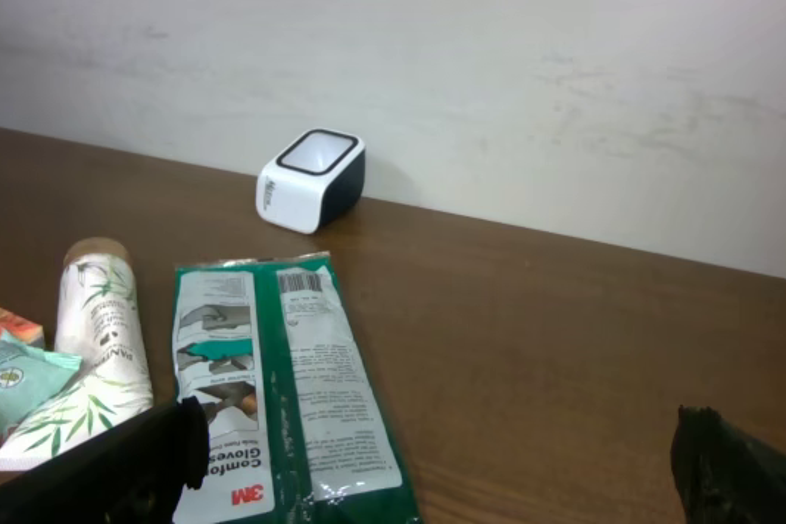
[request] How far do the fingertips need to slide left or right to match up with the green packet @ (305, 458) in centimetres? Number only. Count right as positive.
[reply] -7.0
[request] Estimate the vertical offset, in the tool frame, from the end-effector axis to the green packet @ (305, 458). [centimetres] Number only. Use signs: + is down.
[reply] +14.4
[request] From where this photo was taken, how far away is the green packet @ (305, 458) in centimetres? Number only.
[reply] 26.9
